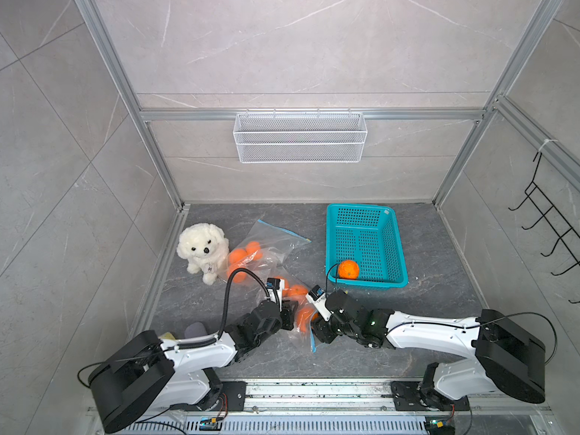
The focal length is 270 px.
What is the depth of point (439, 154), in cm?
107.9
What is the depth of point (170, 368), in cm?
44.7
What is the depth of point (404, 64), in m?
0.827
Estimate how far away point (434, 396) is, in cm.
64.5
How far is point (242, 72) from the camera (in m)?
0.841
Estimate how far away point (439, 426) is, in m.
0.715
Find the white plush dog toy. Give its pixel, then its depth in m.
(205, 246), 0.861 m
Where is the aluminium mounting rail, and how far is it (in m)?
(358, 397), 0.762 m
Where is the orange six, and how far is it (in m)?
(251, 247), 1.006 m
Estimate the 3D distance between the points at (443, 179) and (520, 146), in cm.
35.5
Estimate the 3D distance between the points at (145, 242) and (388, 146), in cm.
99.6
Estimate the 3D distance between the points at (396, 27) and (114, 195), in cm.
95.8
